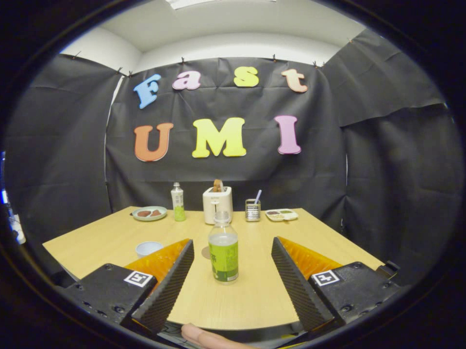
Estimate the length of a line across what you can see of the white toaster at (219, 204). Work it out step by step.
True span ≈ 12.9 cm
Opposite edges: (203, 206), (232, 204)
Apparent span = √((232 − 203)² + (206 − 204)²) = 29 px
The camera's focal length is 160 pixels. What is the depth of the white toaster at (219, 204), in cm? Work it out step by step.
Depth = focal length × true span / apparent span = 160 × 12.9 / 29 = 71.2 cm
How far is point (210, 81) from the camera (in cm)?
94.1
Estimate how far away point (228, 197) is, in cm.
69.7
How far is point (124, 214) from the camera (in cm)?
72.7
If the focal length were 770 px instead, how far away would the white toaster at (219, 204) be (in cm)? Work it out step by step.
Depth = focal length × true span / apparent span = 770 × 12.9 / 29 = 342.5 cm
